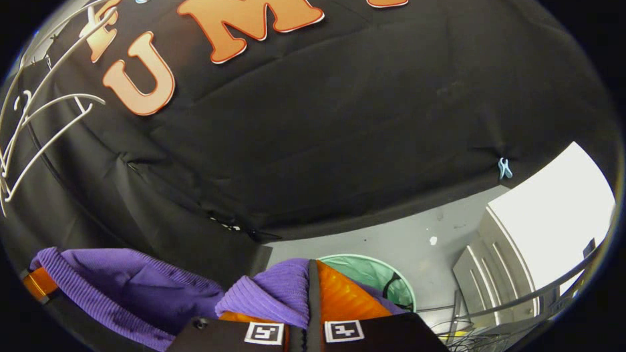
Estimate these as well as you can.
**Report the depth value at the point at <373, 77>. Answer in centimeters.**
Its depth is about 57.3 cm.

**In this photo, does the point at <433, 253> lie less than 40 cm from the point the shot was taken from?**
No.

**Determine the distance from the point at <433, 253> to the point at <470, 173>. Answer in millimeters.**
Estimated: 500 mm.

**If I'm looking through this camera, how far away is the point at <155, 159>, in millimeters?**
That's 740 mm.

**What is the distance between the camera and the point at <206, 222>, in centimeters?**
The point at <206, 222> sits about 103.5 cm away.

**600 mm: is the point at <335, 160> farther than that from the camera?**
Yes.

